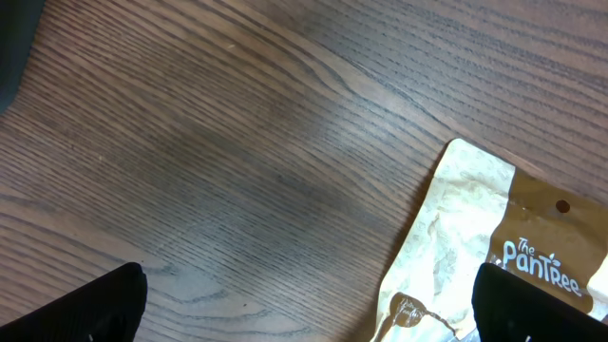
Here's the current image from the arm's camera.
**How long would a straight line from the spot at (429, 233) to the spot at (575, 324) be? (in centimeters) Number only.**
12.8

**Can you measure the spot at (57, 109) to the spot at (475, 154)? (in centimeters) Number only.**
25.0

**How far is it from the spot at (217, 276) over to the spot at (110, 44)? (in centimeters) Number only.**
15.3

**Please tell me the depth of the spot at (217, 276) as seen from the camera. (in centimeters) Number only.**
20.2

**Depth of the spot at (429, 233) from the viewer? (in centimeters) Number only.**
18.7

